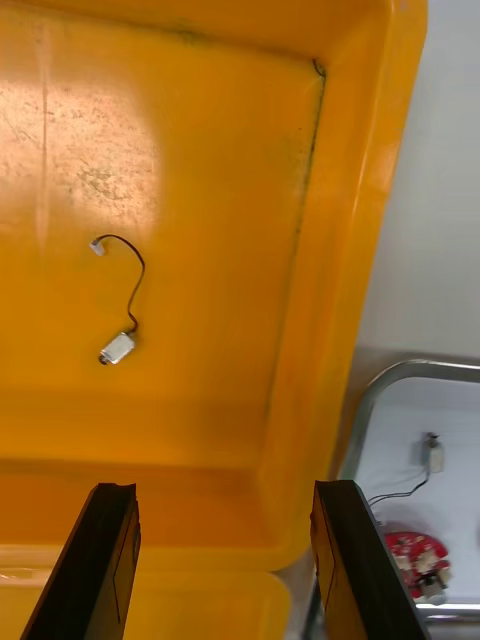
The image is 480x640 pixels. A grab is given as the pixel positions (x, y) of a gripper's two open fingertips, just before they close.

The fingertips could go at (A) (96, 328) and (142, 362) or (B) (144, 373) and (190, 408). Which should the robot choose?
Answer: A

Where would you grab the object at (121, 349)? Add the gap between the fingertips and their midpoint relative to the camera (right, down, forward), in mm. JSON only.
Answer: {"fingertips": [[96, 330], [136, 365]], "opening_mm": 34, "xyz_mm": [-72, 24, 249]}

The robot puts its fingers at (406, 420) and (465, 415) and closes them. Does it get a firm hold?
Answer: No

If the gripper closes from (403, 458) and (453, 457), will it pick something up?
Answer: Yes

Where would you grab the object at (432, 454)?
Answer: [[409, 451], [450, 447]]

